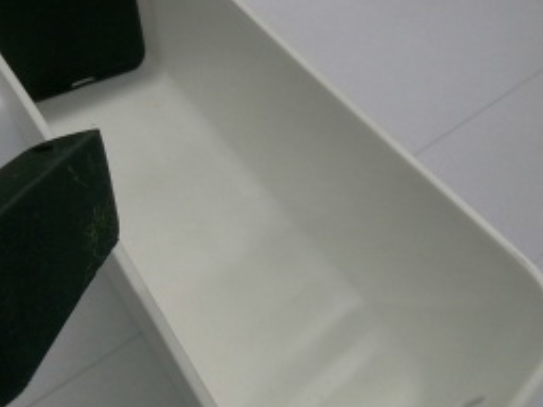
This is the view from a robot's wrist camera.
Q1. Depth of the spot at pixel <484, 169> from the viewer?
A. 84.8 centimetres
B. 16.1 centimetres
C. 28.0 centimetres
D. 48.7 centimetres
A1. C.

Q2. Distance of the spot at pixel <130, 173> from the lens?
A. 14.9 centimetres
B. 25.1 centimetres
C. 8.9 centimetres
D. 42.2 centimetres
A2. B.

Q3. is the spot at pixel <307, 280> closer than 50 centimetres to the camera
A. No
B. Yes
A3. B.

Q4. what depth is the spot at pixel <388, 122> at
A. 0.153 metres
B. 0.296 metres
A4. B.

